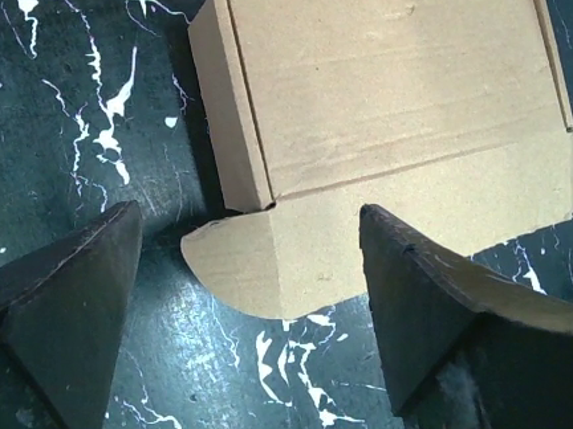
### What's the approach-axis offset to the cardboard near (406, 94) from the fingertips? I need it in m.
0.089 meters

### What lateral offset do the fingertips have to make up to be aligned with the cardboard near (406, 94)? I need it in m.
Right by 0.071 meters

